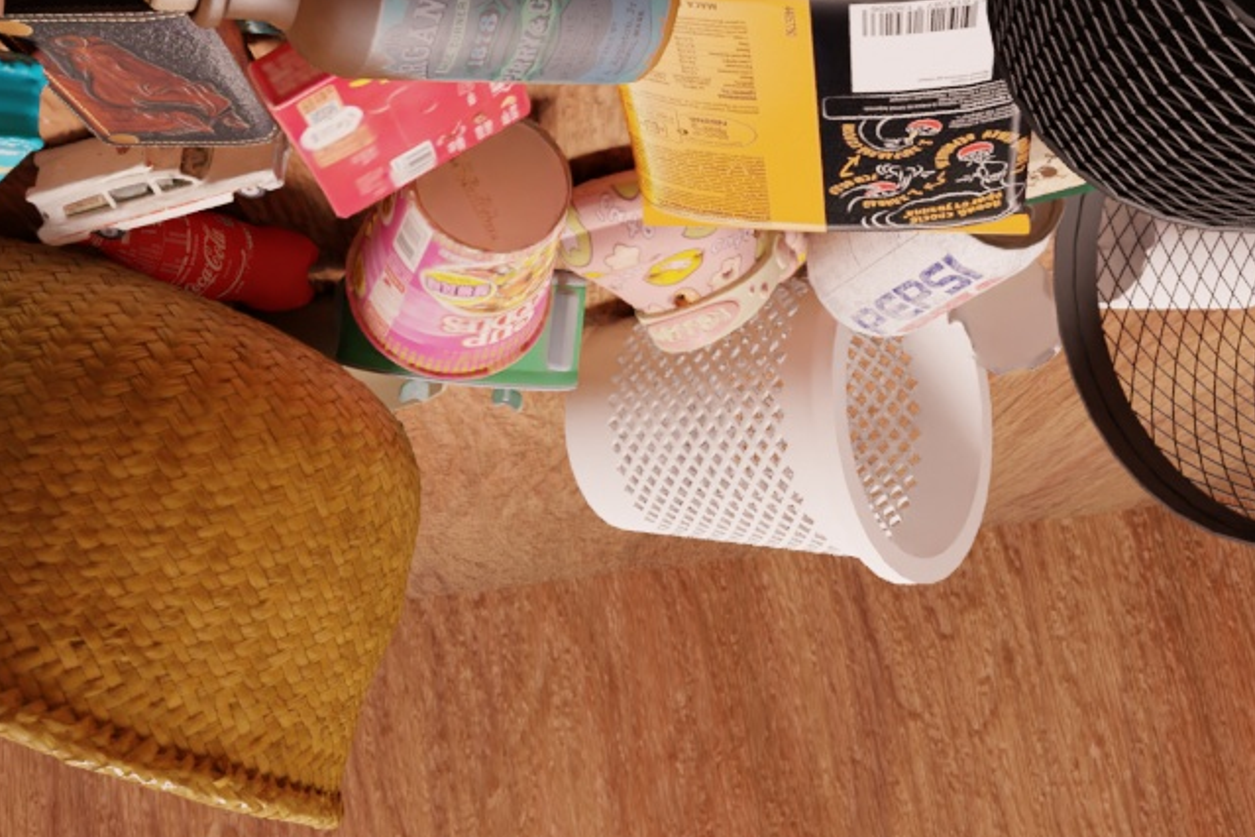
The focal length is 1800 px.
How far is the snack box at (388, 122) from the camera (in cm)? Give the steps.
Endpoints: (327, 202), (526, 87)
True span: about 8.4 cm
Span in the image = sqrt((526 - 327)^2 + (202 - 87)^2) = 230 px
Depth = focal length * true span / span in the image = 1800 * 8.4 / 230 = 65.7 cm
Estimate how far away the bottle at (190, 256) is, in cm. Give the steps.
Endpoints: (91, 238), (313, 297)
True span: about 10.7 cm
Span in the image = sqrt((313 - 91)^2 + (297 - 238)^2) = 230 px
Depth = focal length * true span / span in the image = 1800 * 10.7 / 230 = 83.7 cm
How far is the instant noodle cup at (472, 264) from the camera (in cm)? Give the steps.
Endpoints: (487, 138), (487, 377)
True span: about 10.4 cm
Span in the image = 377 - 138 = 239 px
Depth = focal length * true span / span in the image = 1800 * 10.4 / 239 = 78.3 cm
